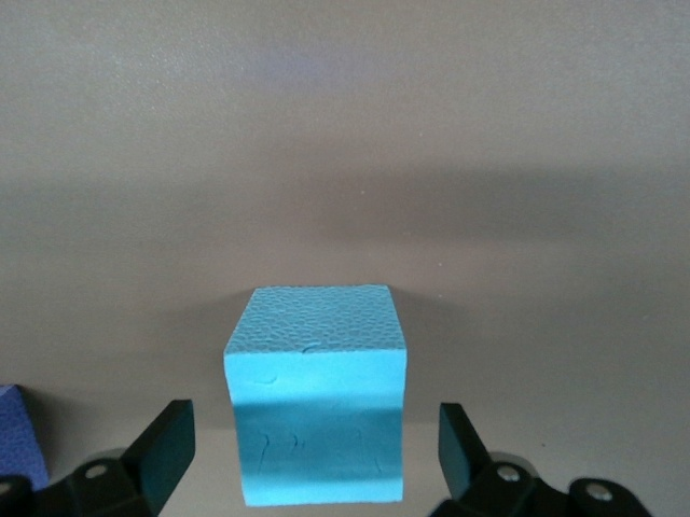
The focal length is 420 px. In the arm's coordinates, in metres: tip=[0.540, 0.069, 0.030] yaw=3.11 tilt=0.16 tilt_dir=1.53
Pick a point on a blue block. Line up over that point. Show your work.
Blue block: at (317, 354)
Where the gripper would land: (320, 411)
Error right in the image ≈ 0.001 m
Error up in the image ≈ 0.036 m
Image right, in the arm's axes = (cos(yaw), sin(yaw)) = (cos(3.11), sin(3.11)) = (-1.000, 0.032)
Image up, in the arm's axes = (-sin(yaw), cos(yaw)) = (-0.032, -1.000)
Move = error right * image right + error up * image up = 0.001 * (-1.000, 0.032) + 0.036 * (-0.032, -1.000) = (-0.002, -0.036) m
New position = tip + move = (0.540, 0.069) + (-0.002, -0.036) = (0.538, 0.033) m
Length of the move = sqrt((-0.002)^2 + (-0.036)^2) = 0.036 m
Lined up already (within 0.02 m)? 0.036 >= 0.02, so no
